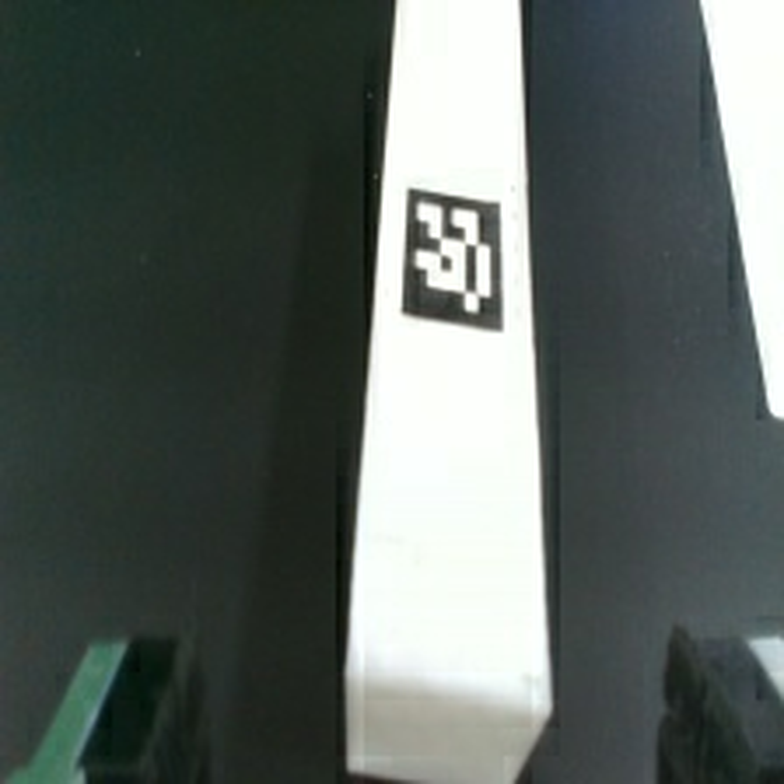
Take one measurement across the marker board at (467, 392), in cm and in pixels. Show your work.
True size ≈ 2.9 cm
Edges: (369, 392), (533, 392)
Size in pixels = 533 - 369 = 164 px
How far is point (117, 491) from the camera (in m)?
0.12
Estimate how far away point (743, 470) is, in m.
0.13
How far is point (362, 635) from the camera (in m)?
0.08
